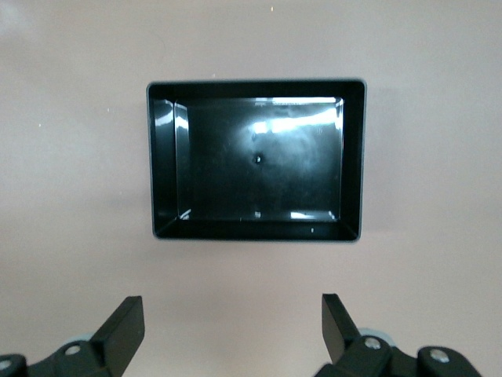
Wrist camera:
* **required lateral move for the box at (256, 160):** right
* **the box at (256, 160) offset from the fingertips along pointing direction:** 40 cm
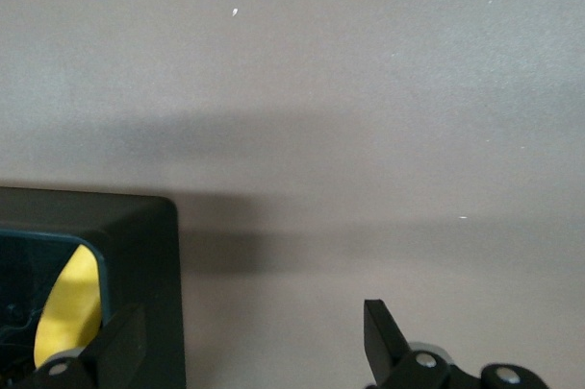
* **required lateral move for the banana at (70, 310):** left
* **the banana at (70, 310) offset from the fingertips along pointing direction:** 5 cm
